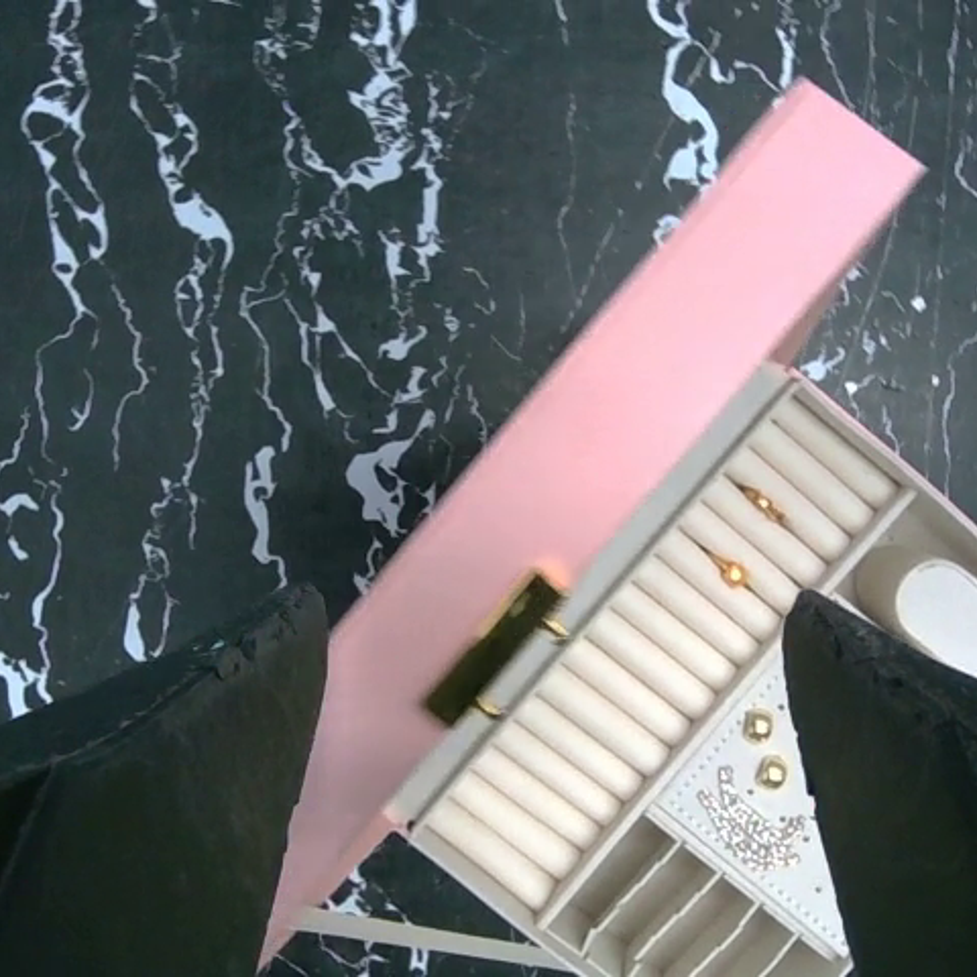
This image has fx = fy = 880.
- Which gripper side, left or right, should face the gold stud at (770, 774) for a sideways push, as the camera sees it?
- Right
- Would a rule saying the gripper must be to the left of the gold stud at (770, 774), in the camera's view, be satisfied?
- Yes
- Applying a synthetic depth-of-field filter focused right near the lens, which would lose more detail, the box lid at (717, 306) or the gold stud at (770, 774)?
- The gold stud
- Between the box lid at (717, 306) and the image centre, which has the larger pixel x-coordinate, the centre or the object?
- The object
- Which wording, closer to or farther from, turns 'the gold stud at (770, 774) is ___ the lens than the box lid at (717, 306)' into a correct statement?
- Farther from
